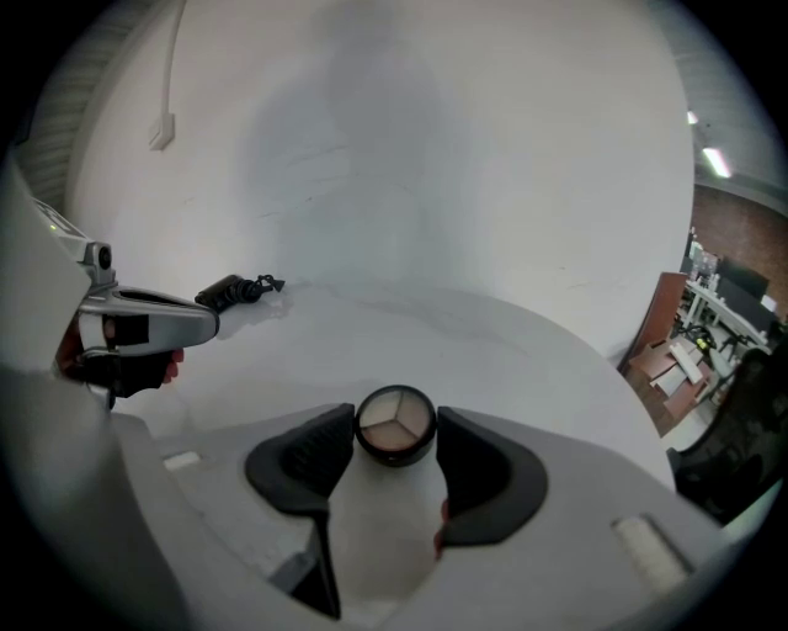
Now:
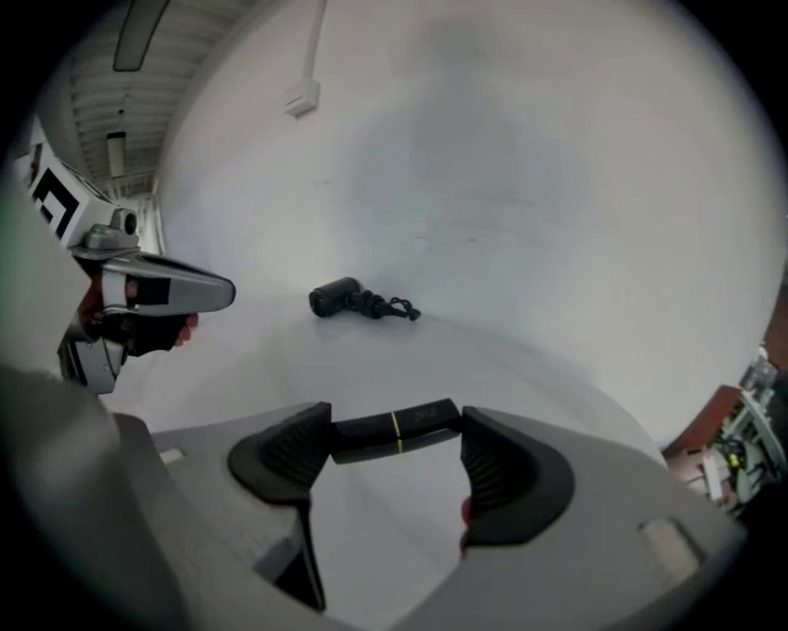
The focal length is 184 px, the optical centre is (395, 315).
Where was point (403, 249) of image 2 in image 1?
[259, 231]
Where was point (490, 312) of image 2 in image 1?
[350, 260]
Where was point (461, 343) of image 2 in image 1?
[319, 295]
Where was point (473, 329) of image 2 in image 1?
[340, 282]
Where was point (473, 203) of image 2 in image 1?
[298, 168]
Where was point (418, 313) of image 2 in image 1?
[282, 283]
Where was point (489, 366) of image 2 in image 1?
[337, 305]
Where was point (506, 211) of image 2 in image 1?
[327, 162]
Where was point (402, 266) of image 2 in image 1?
[263, 247]
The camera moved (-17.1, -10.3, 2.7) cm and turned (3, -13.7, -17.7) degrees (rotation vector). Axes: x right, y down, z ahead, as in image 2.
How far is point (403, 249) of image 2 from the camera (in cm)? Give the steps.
Same point in image 1: (259, 231)
Lens distortion: too large to triangulate
Depth ≈ 39.5 cm
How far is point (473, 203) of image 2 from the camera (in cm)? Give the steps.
Same point in image 1: (298, 168)
Lens distortion: too large to triangulate
Depth ≈ 30.4 cm
